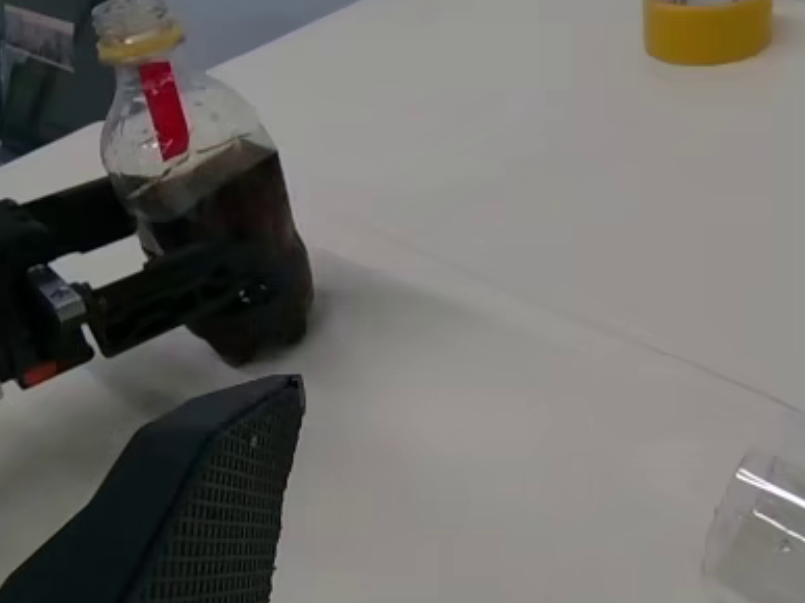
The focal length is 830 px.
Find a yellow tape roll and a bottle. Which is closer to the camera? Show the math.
Yellow tape roll: pixel (706, 15), depth ~ 51.1 cm
Bottle: pixel (188, 150), depth ~ 31.4 cm
Comparison: 31.4 < 51.1
Closer to the camera: bottle
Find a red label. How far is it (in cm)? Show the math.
Pixel: (157, 73)
Edges: (152, 63), (179, 155)
Size in pixels = sqrt((179 - 152)**2 + (155 - 63)**2) = 96 px
True size ~ 3.6 cm
Distance from the camera = focal length * true size / size in pixels = 830 * 3.6 / 96 = 31.1 cm
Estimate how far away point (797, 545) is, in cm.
25.4
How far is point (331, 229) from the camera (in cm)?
44.1
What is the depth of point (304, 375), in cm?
35.2
